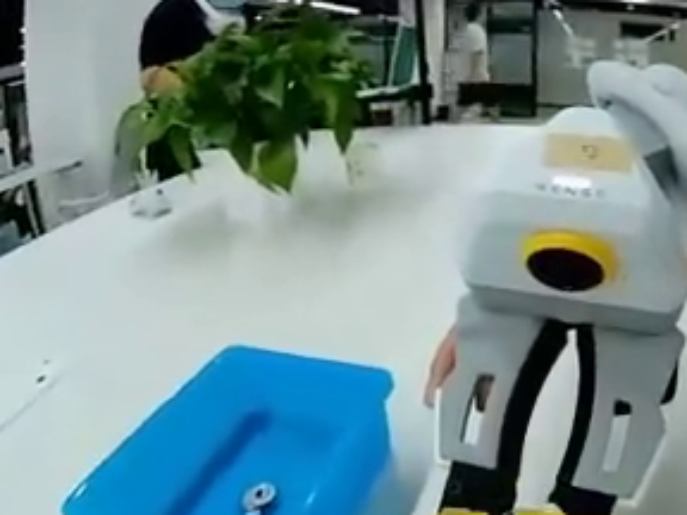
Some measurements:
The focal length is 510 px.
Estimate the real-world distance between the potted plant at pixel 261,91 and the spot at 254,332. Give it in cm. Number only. 32.7
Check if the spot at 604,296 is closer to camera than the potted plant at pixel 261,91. yes
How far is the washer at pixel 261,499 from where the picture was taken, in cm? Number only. 25.0
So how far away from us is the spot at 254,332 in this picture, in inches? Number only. 17.9
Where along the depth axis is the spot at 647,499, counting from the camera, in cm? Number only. 20.6
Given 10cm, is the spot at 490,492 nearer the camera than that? no
